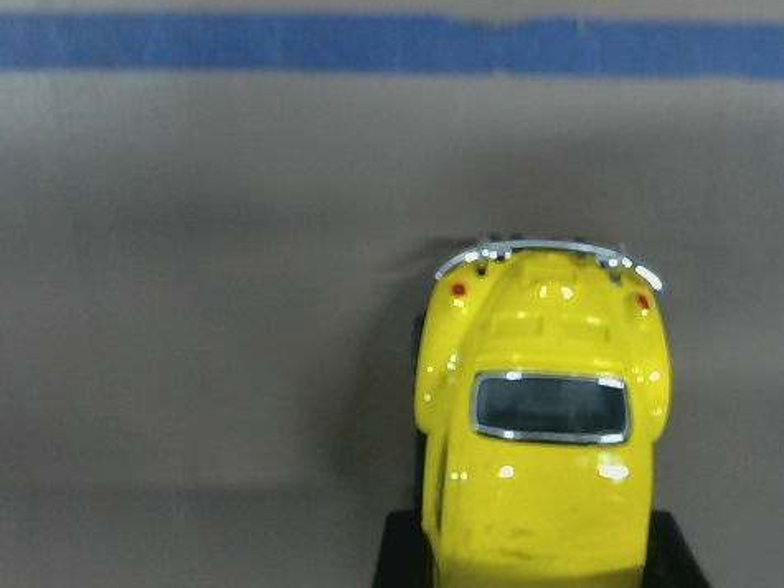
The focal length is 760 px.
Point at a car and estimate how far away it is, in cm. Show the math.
Location: (545, 367)
Endpoints: (425, 458), (651, 458)
Span in the image = 651 - 425 = 226 px
Real span ≈ 4.0 cm
Distance from the camera = focal length × real span / span in the image = 760 × 4.0 / 226 = 13.5 cm
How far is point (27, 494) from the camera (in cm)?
16.6
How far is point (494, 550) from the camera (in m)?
0.13
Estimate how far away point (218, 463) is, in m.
0.17
